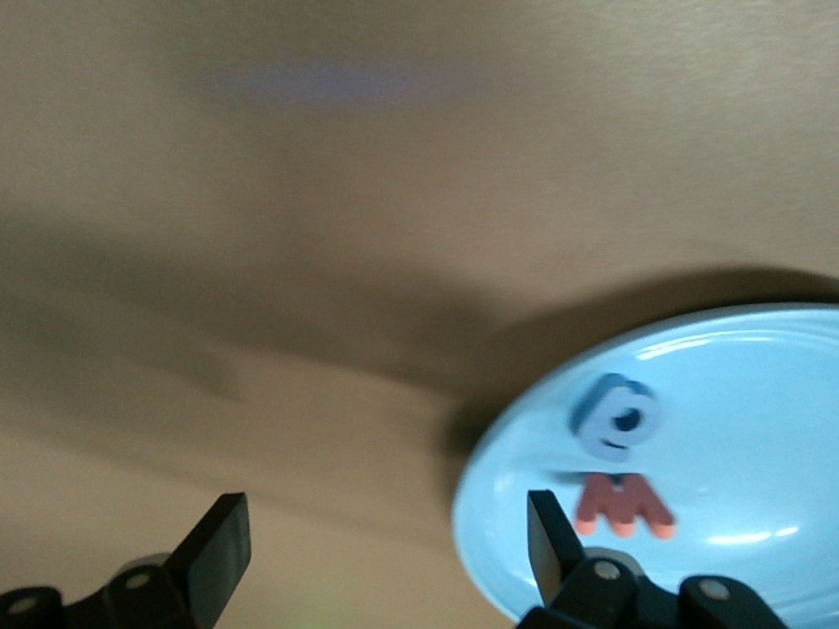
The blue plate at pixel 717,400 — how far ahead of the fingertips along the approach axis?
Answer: about 1.4 centimetres
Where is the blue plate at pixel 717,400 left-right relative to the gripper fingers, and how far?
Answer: right 11.4 centimetres
